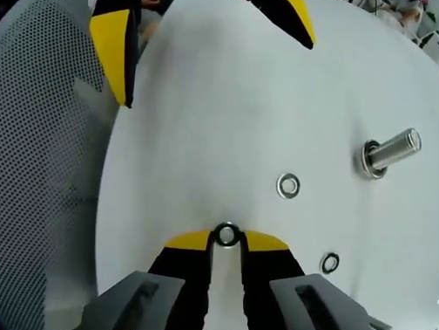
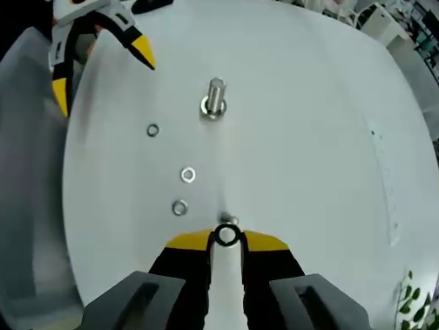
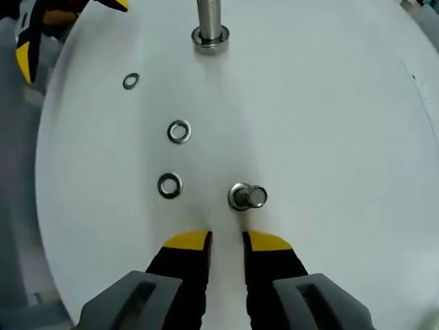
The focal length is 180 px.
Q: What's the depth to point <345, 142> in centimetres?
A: 13.7 cm
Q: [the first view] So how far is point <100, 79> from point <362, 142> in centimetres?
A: 28.0 cm
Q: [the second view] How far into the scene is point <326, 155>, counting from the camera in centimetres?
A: 26.7 cm
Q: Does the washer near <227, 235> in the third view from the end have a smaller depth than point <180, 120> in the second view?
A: yes
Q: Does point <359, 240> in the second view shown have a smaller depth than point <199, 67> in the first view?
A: no
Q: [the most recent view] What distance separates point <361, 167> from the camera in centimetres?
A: 13.2 cm
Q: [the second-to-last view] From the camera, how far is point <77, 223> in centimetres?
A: 19.1 cm
